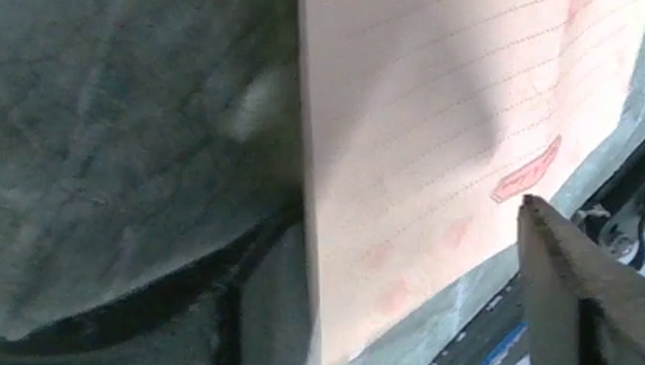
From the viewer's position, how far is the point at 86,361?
64mm

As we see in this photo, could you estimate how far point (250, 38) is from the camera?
11.2 cm

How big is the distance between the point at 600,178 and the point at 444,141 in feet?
0.456

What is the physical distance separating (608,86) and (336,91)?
0.124 metres

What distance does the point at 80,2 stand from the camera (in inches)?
3.59

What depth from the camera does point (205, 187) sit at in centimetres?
13.0

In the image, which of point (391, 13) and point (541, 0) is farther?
point (541, 0)

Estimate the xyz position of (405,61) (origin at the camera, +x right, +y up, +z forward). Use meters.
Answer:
(0.017, 0.025, 0.138)

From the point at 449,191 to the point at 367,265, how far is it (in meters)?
0.031

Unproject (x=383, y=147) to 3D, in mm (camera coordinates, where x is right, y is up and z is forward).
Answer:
(14, 8, 155)

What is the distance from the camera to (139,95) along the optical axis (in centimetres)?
10.7

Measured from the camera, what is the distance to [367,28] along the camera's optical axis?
0.125m

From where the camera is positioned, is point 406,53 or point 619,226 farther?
point 619,226

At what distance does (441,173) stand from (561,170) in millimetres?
72

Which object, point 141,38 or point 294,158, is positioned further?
point 294,158

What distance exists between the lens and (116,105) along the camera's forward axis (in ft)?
0.348

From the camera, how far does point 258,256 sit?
10.7 centimetres

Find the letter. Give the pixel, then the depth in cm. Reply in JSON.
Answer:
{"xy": [456, 28], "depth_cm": 14.1}
